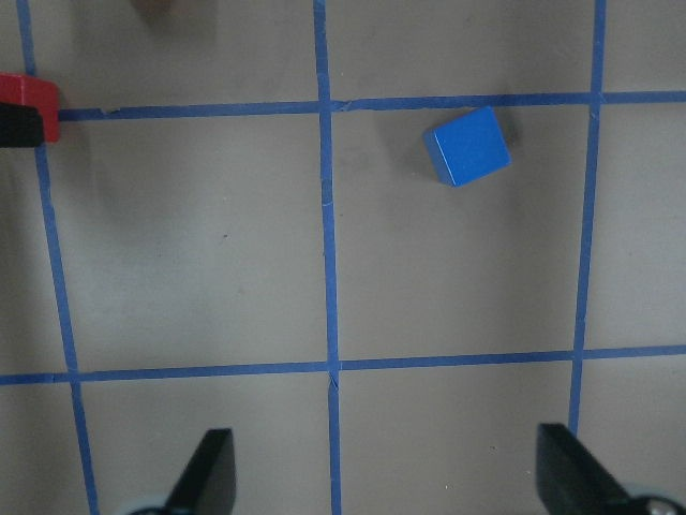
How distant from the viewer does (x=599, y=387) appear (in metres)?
0.49

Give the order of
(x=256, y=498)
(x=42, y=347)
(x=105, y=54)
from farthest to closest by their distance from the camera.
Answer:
(x=256, y=498), (x=42, y=347), (x=105, y=54)

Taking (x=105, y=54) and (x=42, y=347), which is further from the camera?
(x=42, y=347)

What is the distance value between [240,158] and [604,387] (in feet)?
1.35

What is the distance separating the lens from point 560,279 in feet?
1.53

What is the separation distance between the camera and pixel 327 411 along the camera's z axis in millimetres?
487

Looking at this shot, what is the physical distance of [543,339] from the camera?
48.0 centimetres

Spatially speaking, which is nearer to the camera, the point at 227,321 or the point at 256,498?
the point at 227,321

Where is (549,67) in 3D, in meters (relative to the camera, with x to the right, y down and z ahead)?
(0.175, -0.164, 0.428)

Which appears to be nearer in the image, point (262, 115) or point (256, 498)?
point (262, 115)

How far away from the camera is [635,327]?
48.0 centimetres

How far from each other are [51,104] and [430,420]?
1.450 feet

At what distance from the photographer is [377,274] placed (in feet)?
1.51

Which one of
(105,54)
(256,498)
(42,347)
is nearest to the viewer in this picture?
(105,54)

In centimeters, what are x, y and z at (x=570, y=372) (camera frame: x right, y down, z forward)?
(22.1, 11.3, 48.8)

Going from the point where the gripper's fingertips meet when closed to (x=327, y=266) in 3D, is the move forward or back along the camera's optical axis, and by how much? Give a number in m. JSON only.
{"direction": "forward", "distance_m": 0.297}

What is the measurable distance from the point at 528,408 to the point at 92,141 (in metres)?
0.47

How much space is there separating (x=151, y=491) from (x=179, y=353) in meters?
0.15

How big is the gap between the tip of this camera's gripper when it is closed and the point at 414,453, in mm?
371

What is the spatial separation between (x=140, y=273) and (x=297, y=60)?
0.764 ft

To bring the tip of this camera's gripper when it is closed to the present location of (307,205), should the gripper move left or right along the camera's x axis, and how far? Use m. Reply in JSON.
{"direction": "left", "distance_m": 0.046}

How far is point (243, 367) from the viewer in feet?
1.56

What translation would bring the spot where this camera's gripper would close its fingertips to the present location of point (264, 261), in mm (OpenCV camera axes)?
(-85, -54, 293)

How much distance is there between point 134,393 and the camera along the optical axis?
0.48 metres

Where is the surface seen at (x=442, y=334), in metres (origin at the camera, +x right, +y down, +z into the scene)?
(0.092, 0.073, 0.475)

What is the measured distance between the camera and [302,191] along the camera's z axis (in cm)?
44.2

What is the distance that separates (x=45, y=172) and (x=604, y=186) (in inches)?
19.45
